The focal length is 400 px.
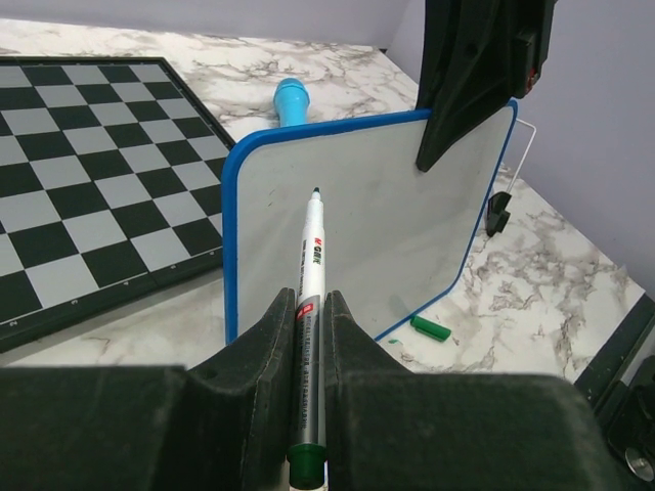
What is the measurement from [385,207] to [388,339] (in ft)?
0.524

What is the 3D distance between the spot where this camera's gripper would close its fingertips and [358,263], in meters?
0.140

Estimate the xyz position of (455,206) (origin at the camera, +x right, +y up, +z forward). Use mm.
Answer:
(112, 39, 356)

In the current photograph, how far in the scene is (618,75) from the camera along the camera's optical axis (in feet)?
2.053

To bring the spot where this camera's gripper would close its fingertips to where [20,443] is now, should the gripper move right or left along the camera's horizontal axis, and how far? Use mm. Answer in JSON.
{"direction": "left", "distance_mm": 17}

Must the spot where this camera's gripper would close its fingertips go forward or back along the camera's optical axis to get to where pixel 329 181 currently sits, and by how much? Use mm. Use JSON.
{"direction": "forward", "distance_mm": 72}

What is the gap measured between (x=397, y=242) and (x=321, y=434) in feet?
0.758

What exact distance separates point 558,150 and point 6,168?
79.0 centimetres

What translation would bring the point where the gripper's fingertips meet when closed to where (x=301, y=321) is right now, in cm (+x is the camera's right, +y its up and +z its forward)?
(-0.3, -0.4, -2.1)

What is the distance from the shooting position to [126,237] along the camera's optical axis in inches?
12.77

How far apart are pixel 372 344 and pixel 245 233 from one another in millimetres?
118

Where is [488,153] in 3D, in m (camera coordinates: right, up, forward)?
(0.140, 0.085, 0.351)

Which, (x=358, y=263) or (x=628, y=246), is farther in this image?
(x=628, y=246)

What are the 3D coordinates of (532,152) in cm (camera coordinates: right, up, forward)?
(38.2, 18.4, 75.1)

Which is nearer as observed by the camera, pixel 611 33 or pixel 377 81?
pixel 611 33

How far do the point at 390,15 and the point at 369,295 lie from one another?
0.770 metres

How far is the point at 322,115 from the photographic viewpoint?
1.999ft

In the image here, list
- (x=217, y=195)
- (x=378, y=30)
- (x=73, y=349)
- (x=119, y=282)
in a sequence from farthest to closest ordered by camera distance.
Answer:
(x=378, y=30)
(x=217, y=195)
(x=119, y=282)
(x=73, y=349)

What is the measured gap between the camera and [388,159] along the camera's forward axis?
0.825 feet

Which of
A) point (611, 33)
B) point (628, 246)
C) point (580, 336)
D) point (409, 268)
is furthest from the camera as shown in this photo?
point (628, 246)

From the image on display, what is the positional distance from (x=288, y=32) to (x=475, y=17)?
60.8 cm

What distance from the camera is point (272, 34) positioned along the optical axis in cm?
72.3

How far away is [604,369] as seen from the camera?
47.8cm

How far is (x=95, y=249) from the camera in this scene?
0.309 metres

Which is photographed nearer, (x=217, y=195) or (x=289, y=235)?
(x=289, y=235)

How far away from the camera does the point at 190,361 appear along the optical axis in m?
0.303

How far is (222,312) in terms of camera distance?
33.9cm
